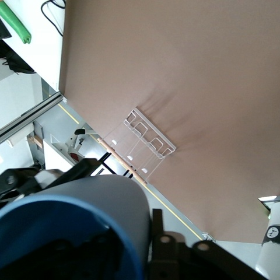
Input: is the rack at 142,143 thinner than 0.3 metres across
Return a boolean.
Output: True
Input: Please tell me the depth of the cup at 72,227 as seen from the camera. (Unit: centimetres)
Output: 17.4
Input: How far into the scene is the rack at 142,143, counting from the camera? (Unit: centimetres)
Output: 96.3
